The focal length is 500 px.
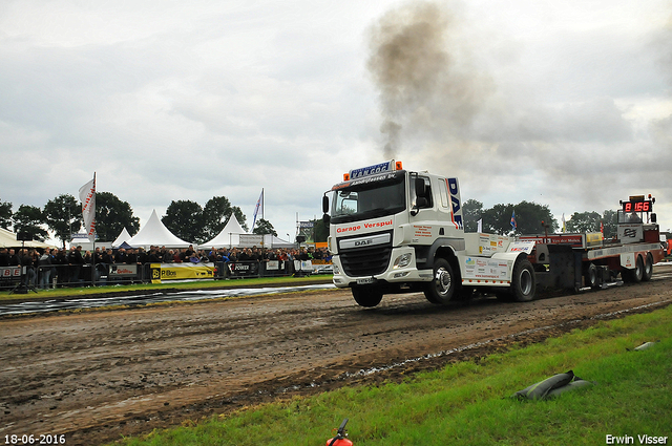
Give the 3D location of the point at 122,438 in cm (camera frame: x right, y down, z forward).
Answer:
(-172, 173, 403)

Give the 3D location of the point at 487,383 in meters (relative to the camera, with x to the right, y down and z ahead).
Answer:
(1.53, 1.62, 5.06)

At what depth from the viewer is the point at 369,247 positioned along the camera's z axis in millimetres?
11125

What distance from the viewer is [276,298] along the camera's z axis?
1619cm

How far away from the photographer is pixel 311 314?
457 inches

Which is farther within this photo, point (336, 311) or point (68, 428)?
point (336, 311)

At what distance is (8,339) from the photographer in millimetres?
8555

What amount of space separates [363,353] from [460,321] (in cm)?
368

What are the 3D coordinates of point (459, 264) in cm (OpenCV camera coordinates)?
(293, 100, 1190)

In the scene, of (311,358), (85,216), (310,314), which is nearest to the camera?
(311,358)

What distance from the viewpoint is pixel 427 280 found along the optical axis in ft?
36.1

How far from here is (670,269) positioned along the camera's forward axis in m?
31.5

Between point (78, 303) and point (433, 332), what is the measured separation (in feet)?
36.7

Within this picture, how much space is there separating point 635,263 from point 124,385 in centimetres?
2002

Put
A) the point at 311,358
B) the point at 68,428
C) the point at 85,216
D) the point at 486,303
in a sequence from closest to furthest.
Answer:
the point at 68,428 < the point at 311,358 < the point at 486,303 < the point at 85,216

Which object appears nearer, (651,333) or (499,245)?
(651,333)

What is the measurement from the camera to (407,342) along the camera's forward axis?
26.1 feet

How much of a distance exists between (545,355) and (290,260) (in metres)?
23.4

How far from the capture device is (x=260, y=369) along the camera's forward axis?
6.25 metres

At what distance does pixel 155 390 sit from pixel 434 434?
10.4 feet

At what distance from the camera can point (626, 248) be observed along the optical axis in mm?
19156

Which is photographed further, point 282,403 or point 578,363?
point 578,363

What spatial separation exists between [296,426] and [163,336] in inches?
209
